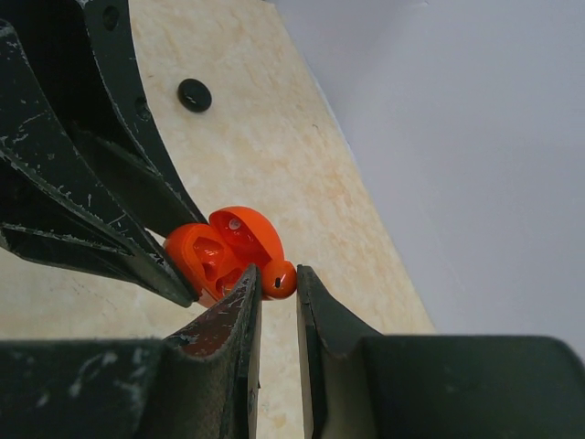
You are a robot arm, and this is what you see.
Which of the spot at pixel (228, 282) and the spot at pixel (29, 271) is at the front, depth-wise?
the spot at pixel (228, 282)
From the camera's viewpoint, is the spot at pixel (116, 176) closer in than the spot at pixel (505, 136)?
yes
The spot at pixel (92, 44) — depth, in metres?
approximately 0.111 metres
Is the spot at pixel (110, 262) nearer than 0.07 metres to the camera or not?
no
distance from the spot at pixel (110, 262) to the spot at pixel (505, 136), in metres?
approximately 0.611 metres
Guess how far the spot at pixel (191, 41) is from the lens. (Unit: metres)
approximately 0.555 metres
